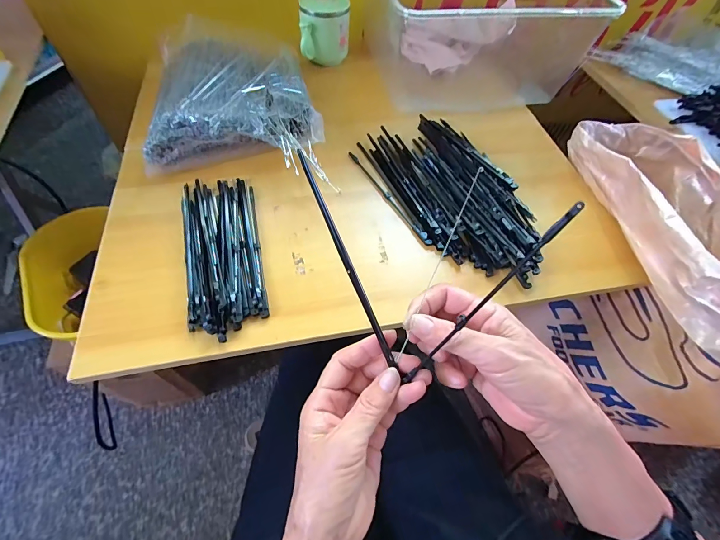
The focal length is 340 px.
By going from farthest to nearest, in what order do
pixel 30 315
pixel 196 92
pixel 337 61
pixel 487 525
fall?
pixel 337 61, pixel 30 315, pixel 196 92, pixel 487 525

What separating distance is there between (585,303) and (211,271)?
47.0 centimetres

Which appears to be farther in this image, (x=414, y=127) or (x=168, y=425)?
(x=168, y=425)

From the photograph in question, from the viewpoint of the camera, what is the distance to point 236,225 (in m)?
0.38

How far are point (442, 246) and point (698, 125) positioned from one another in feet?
2.03

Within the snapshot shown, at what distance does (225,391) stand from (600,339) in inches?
29.07

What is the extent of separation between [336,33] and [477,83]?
0.24 metres

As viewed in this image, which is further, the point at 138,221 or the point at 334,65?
the point at 334,65

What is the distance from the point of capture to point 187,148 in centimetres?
41.9

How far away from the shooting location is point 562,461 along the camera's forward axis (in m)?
0.23

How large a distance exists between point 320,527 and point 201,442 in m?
0.65

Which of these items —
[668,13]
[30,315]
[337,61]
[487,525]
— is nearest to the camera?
[487,525]

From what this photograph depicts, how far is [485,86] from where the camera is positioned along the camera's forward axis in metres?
0.55

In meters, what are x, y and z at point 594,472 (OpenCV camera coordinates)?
(0.155, 0.134, 0.224)

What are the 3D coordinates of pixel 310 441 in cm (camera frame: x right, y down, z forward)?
(-3.3, 11.7, 23.1)

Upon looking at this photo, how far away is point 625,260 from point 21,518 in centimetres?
108.3

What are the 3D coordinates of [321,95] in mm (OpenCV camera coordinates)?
(-60, -272, 526)

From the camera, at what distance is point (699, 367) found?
328mm

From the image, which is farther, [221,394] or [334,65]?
[221,394]

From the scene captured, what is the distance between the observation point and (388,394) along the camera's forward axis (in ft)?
0.79

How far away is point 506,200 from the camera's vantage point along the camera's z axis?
1.244 feet

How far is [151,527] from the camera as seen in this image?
0.64 m

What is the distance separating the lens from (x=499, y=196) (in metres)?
0.39
